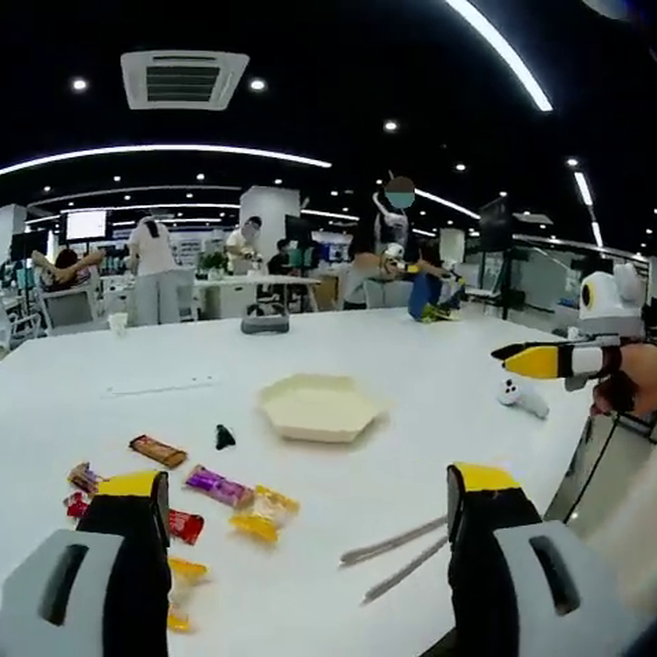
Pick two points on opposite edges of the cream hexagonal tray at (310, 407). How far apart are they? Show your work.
Real size ≈ 20.4 cm
Edges: (262, 407), (385, 407)
Size in the image = 385 - 262 = 123 px
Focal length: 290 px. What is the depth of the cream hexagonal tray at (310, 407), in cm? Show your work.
Depth = focal length * real size / size in the image = 290 * 20.4 / 123 = 48.1 cm
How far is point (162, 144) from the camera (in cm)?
282.9
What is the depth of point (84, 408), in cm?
41.6
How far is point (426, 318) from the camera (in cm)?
125.5
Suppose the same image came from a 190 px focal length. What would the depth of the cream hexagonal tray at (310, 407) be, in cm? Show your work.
Depth = focal length * real size / size in the image = 190 * 20.4 / 123 = 31.5 cm
